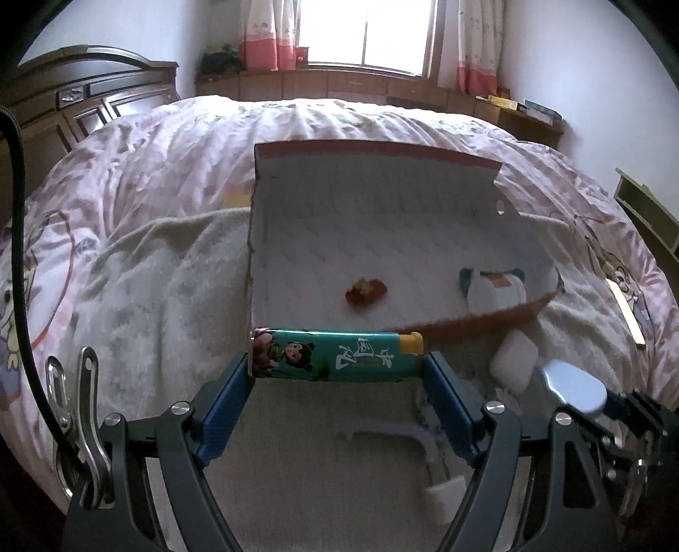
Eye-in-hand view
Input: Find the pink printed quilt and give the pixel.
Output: (169, 148)
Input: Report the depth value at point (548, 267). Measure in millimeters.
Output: 207mm.
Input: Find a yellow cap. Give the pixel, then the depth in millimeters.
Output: (411, 344), 115mm
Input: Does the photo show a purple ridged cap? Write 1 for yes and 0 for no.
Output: 0
